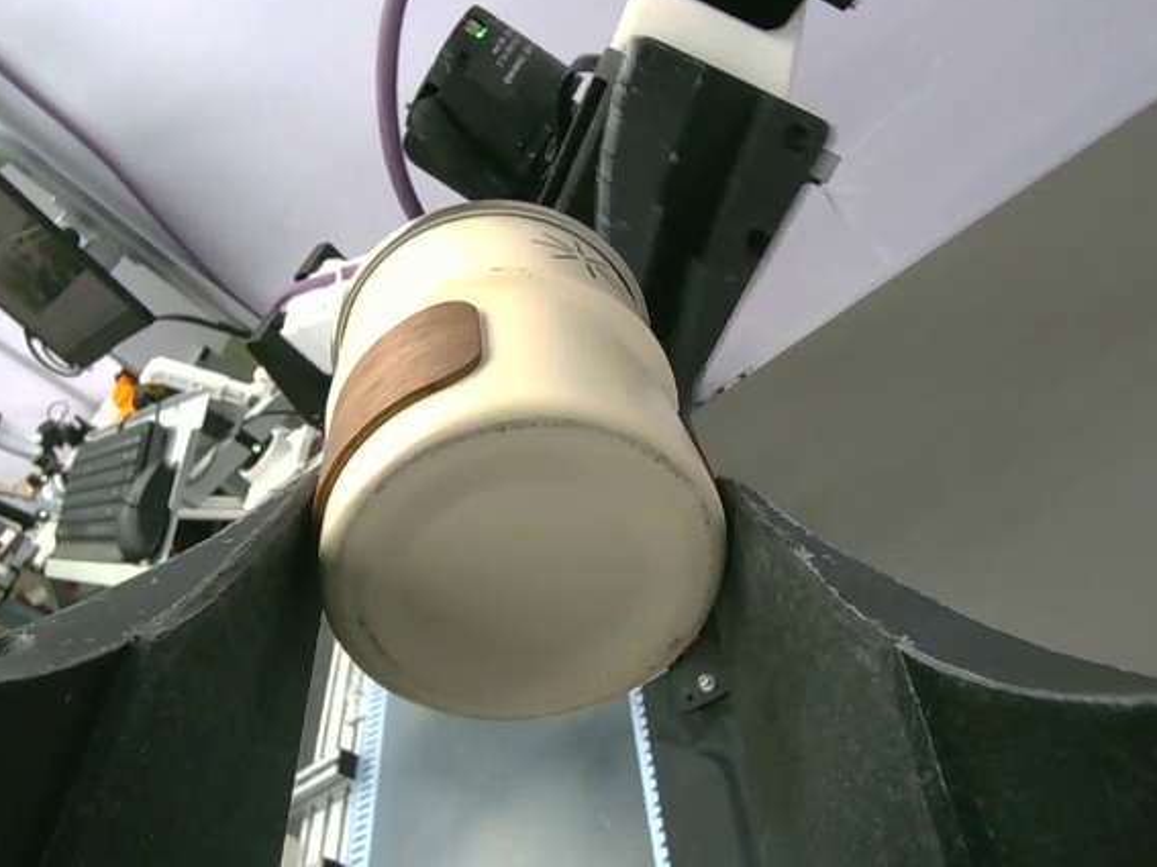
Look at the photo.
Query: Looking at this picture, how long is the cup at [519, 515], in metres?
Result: It's about 0.102 m long.
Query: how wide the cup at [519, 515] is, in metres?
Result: The cup at [519, 515]: about 0.056 m.
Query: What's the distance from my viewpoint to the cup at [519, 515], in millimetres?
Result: It's 115 mm away.
